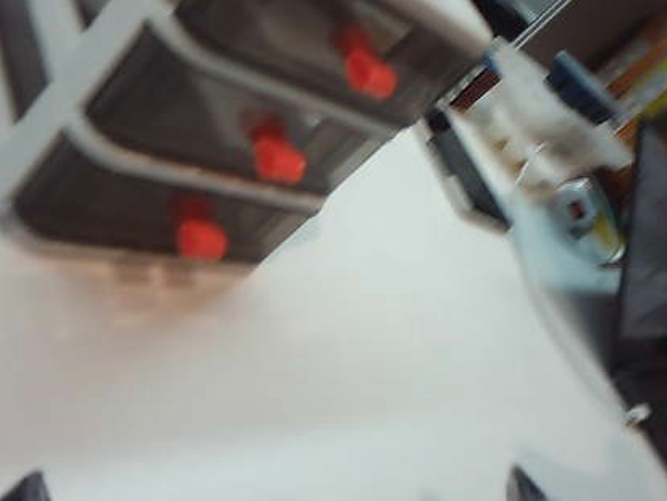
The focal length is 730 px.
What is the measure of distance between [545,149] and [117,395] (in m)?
0.637

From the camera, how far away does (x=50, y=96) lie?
9.82 inches

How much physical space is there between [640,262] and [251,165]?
18.07 inches

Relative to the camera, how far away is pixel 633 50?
92.5 cm

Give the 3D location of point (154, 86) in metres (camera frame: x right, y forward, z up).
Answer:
(-0.058, 0.237, 0.053)

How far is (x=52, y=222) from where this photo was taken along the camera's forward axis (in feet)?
0.887

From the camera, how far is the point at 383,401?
0.372 meters

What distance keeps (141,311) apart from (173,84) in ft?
0.323

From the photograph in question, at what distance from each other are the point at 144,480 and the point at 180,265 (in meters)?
0.105

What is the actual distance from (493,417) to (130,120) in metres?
0.290

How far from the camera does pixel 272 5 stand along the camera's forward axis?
22.4cm

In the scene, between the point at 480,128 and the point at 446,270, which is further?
the point at 480,128

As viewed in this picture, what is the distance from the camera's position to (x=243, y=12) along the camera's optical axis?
0.730ft

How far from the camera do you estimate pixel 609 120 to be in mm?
800

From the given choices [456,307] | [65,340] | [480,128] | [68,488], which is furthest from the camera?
[480,128]

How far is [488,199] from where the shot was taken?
2.158 ft

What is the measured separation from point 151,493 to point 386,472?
4.96 inches

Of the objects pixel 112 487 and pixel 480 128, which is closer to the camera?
pixel 112 487

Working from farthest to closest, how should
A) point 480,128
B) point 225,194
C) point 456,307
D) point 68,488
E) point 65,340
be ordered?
point 480,128 > point 456,307 > point 225,194 > point 65,340 > point 68,488

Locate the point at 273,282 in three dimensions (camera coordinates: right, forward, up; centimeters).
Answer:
(-3.0, 36.9, -1.6)

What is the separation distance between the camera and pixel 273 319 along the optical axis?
35.0cm

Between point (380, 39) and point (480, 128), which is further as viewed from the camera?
point (480, 128)

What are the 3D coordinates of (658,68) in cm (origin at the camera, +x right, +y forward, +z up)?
(39.9, 88.5, 22.3)
